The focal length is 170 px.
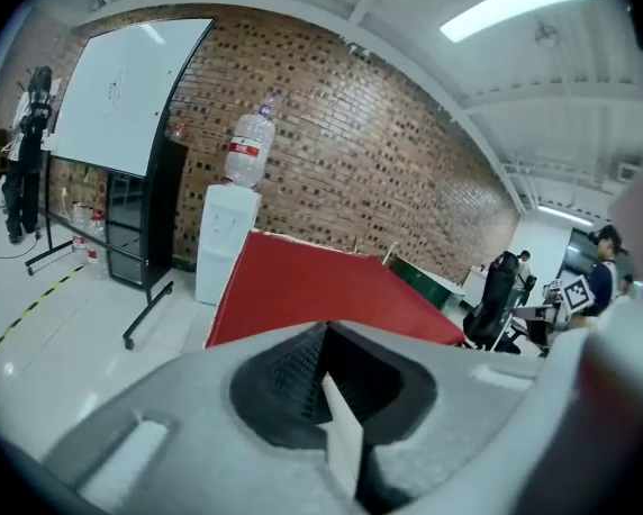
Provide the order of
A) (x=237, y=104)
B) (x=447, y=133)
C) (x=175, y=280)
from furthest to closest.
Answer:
(x=447, y=133), (x=175, y=280), (x=237, y=104)

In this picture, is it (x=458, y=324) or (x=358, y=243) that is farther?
(x=458, y=324)

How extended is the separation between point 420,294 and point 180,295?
2106mm

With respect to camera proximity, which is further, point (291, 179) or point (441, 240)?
point (441, 240)

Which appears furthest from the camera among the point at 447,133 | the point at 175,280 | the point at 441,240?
the point at 441,240

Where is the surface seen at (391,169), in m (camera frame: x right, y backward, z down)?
(0.679, -1.433, -0.846)

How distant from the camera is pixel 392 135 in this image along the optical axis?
1.29m

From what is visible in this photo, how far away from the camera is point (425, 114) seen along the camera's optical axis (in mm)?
1244

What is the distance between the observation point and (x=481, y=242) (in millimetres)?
2361

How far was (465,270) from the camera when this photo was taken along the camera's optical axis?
2518mm

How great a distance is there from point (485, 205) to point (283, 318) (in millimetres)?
3369

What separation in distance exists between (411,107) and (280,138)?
1.36 metres

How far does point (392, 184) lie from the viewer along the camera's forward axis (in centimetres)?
150.5

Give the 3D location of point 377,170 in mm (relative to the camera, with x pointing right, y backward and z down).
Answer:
(516, -1406, -805)

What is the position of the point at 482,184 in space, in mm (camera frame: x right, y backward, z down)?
(2477, -1844, -1056)

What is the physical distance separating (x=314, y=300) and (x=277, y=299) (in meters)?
0.08

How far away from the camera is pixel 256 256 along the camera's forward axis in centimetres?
49.1

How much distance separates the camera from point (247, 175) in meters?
0.95

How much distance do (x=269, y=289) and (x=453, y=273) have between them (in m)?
3.10

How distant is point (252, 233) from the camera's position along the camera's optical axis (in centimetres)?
67.1

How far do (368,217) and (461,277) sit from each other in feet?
7.89

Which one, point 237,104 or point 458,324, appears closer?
point 237,104

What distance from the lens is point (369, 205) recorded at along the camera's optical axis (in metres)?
1.54
